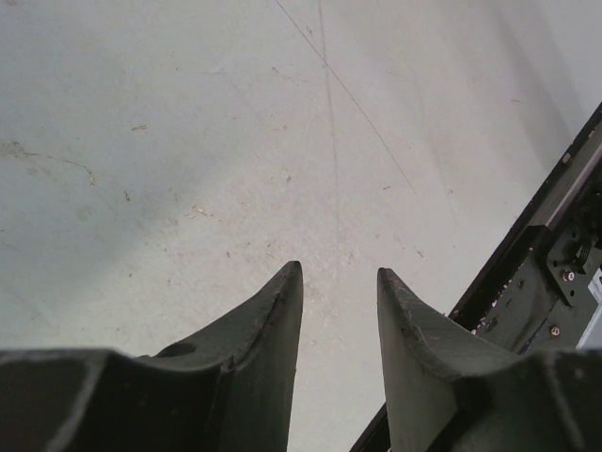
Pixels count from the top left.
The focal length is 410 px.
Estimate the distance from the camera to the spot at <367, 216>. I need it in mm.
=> Roughly 285 millimetres
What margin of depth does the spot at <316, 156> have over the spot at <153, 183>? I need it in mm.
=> Roughly 39 millimetres
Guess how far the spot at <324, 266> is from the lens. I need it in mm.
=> Roughly 271 millimetres
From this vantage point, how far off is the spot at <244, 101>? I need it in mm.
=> Roughly 251 millimetres
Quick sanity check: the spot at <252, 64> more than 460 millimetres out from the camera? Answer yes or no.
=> No
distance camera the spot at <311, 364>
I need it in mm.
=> Roughly 267 millimetres
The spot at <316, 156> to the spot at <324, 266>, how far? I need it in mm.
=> Roughly 74 millimetres
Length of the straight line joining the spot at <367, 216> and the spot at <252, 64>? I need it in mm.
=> Roughly 124 millimetres
